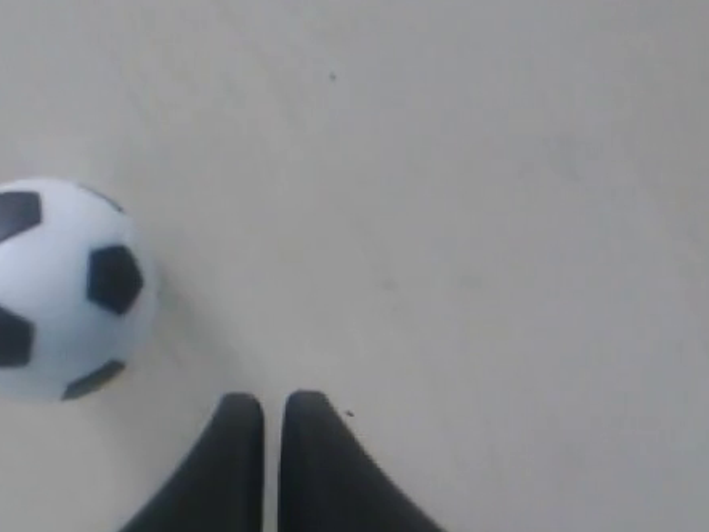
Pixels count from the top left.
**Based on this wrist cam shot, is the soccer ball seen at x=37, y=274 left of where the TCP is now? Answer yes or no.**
Yes.

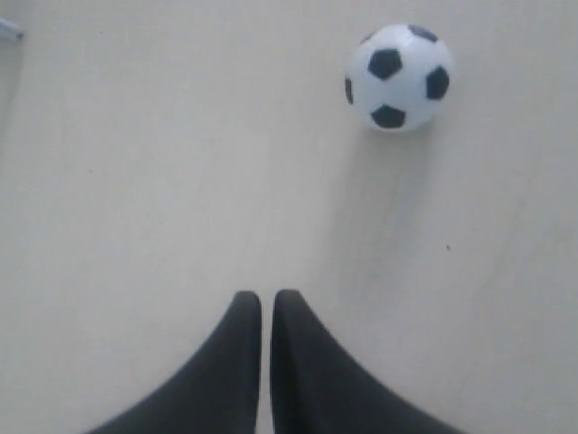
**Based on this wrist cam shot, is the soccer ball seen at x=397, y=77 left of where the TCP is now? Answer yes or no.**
No.

